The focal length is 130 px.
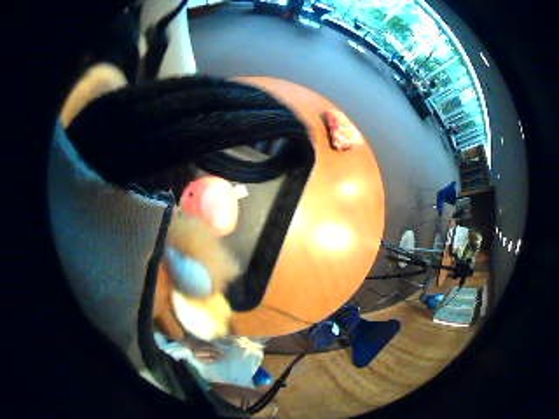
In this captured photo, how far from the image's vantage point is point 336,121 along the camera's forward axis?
393 millimetres

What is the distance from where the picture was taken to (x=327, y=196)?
1.287ft

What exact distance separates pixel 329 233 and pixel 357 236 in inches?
4.80

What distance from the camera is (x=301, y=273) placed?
352mm

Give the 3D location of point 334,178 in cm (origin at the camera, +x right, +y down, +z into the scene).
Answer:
(16.3, -7.4, 40.4)

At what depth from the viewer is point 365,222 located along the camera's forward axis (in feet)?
1.41

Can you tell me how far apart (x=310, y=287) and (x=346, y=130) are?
530 millimetres

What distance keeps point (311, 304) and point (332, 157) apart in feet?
1.61

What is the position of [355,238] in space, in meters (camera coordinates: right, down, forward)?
(0.246, 0.126, 0.409)

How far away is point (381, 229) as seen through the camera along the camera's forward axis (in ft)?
1.51

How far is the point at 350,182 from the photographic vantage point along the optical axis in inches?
16.58

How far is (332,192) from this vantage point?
0.40 m

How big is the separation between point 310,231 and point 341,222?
114 millimetres

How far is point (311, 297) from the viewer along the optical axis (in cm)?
35.4

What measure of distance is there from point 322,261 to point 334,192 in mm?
215

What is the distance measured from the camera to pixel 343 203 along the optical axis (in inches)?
15.96

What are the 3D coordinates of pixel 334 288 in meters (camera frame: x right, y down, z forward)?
(0.171, 0.295, 0.376)

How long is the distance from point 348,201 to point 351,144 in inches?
7.91
